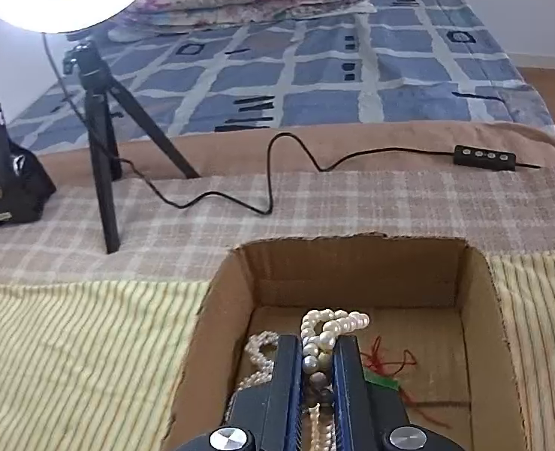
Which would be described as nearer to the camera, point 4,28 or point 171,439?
point 171,439

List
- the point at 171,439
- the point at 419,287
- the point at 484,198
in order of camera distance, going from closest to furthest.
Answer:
the point at 171,439 < the point at 419,287 < the point at 484,198

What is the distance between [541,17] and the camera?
1.312 m

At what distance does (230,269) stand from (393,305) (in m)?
0.118

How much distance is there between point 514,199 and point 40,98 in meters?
0.972

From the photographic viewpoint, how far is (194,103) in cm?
72.3

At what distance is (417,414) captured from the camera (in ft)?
0.842

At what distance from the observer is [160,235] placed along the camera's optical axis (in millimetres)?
447

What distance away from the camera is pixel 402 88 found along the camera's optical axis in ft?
2.186

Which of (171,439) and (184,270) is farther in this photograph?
(184,270)

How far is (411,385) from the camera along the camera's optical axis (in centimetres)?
27.2

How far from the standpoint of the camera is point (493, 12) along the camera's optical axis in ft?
4.433

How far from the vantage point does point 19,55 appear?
0.878m

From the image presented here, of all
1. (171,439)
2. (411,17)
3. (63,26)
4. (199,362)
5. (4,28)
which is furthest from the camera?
(411,17)

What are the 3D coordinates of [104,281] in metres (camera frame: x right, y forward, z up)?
(-0.155, 0.391, -0.049)

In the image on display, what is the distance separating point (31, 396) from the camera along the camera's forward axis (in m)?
0.315

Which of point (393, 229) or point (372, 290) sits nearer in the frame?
point (372, 290)

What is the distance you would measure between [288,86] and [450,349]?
550 millimetres

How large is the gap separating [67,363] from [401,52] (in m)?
0.746

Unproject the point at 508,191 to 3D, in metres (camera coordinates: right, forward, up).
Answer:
(0.226, 0.412, 0.034)

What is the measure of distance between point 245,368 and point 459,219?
0.233 metres

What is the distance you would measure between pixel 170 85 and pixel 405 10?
64.0 cm

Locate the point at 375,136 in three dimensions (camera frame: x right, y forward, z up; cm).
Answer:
(11.4, 52.9, 10.5)
